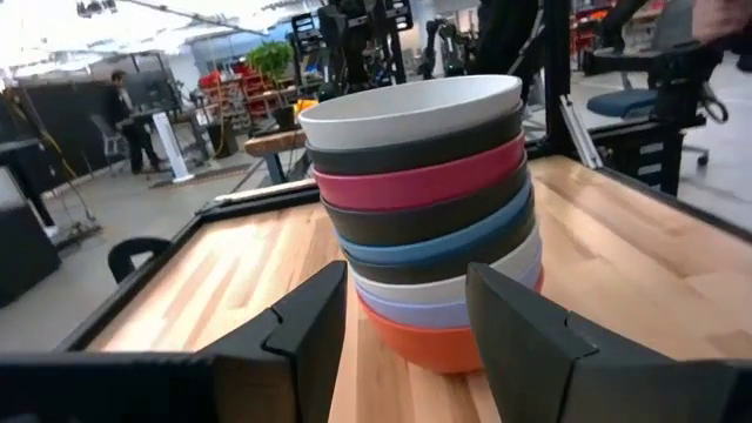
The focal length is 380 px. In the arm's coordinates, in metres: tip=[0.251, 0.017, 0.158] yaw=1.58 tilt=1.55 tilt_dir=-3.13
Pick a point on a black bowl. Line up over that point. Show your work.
Black bowl: pixel (437, 150)
Where the gripper would land: below the picture
Gap right in the picture: about 0.025 m
Gap up in the picture: about 0.108 m
Picture right, in the arm's axes = (cos(yaw), sin(yaw)) = (cos(1.58), sin(1.58)) = (-0.009, 1.000)
Picture up, in the arm's axes = (-sin(yaw), cos(yaw)) = (-1.000, -0.009)
Move = gap right * picture right + gap up * picture up = 0.025 * (-0.009, 1.000) + 0.108 * (-1.000, -0.009) = (-0.108, 0.024) m
New position = tip + move = (0.251, 0.017) + (-0.108, 0.024) = (0.143, 0.041) m
Distance to move = sqrt((-0.108)^2 + 0.024^2) = 0.111 m
Lined up before moving (within 0.02 m)? 0.111 >= 0.02, so no
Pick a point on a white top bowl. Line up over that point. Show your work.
White top bowl: pixel (367, 127)
Where the gripper would land: below the picture
Gap right in the picture: about -0.010 m
Gap up in the picture: about 0.110 m
Picture right, in the arm's axes = (cos(yaw), sin(yaw)) = (cos(1.58), sin(1.58)) = (-0.009, 1.000)
Picture up, in the arm's axes = (-sin(yaw), cos(yaw)) = (-1.000, -0.009)
Move = gap right * picture right + gap up * picture up = -0.010 * (-0.009, 1.000) + 0.110 * (-1.000, -0.009) = (-0.110, -0.011) m
New position = tip + move = (0.251, 0.017) + (-0.110, -0.011) = (0.141, 0.006) m
Distance to move = sqrt((-0.110)^2 + (-0.011)^2) = 0.111 m
Lined up before moving (within 0.02 m)? 0.111 >= 0.02, so no
